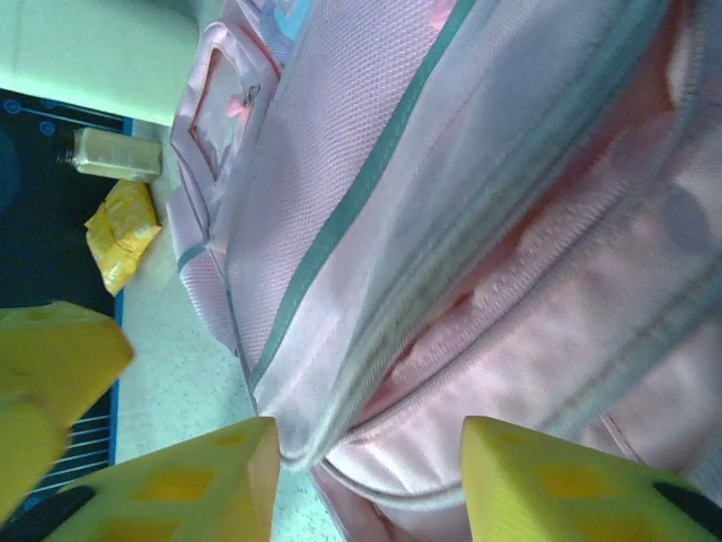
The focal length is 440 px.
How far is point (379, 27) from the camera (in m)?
0.16
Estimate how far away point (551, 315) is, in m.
0.13
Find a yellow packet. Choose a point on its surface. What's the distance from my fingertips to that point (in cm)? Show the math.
Where the fingertips would meet: pixel (369, 439), depth: about 9.3 cm
Yellow packet: pixel (124, 226), depth: about 52.3 cm
Forward = object depth - fingertip depth = 52.3 - 9.3 = 43.0 cm
Right of the fingertips: about -28.5 cm
Down from the fingertips: about -9.3 cm
Straight-line distance = sqrt(forward^2 + right^2 + down^2) = sqrt(43.0^2 + (-28.5)^2 + (-9.3)^2) = 52.4 cm
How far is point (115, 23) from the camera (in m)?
0.42
